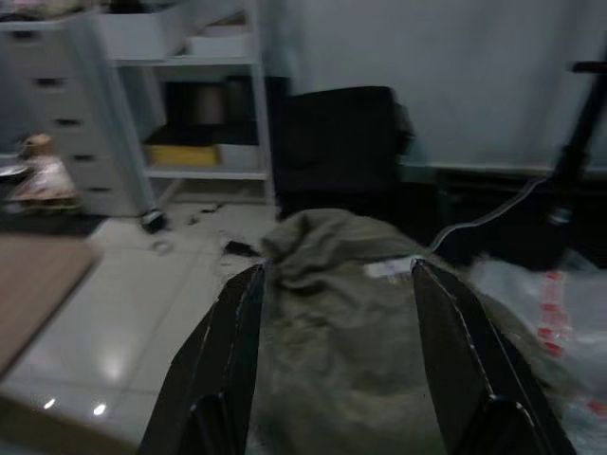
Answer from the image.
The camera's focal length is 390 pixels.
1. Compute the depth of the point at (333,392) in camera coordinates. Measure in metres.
It's roughly 0.581 metres from the lens.
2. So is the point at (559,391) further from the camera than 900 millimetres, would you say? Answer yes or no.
No
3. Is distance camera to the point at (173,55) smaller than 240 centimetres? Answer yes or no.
Yes
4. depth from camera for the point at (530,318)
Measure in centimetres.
The depth is 83.8 centimetres.
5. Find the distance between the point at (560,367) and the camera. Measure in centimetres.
It's roughly 62.2 centimetres from the lens.
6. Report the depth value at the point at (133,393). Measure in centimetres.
Approximately 99.8 centimetres.
